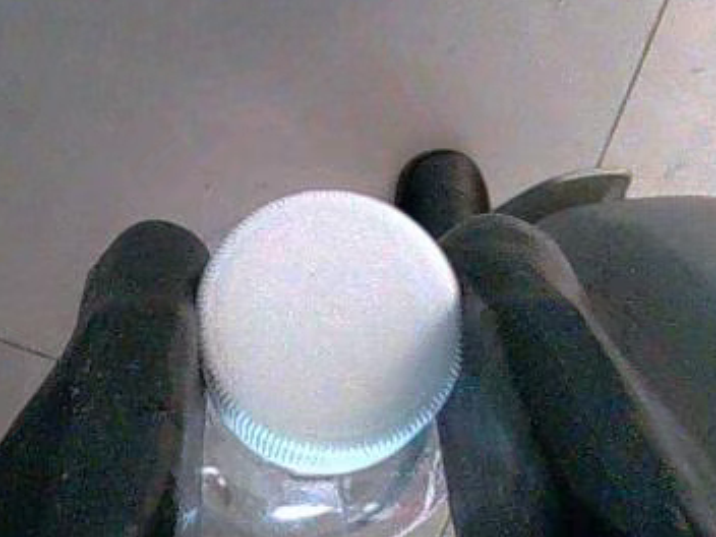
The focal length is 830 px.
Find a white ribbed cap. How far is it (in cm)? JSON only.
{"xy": [326, 300], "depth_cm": 8.4}
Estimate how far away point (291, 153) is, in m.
0.616
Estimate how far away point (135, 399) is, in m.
0.068
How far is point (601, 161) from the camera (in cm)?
60.1
